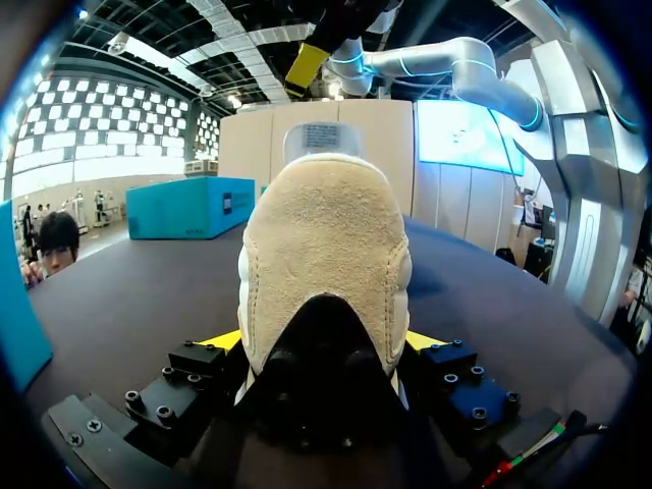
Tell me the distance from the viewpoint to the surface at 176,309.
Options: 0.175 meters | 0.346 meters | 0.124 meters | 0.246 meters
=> 0.175 meters
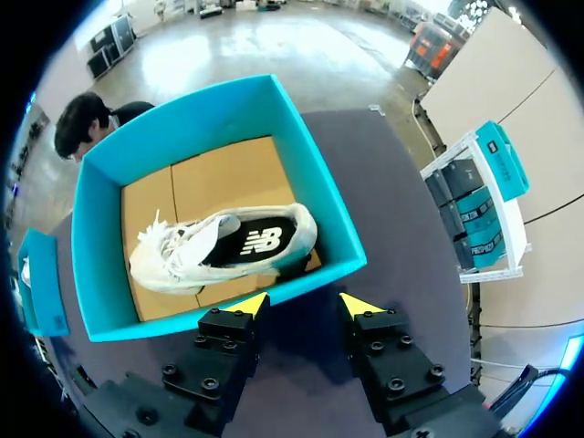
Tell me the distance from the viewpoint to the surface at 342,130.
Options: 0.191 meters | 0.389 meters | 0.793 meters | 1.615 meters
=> 0.389 meters
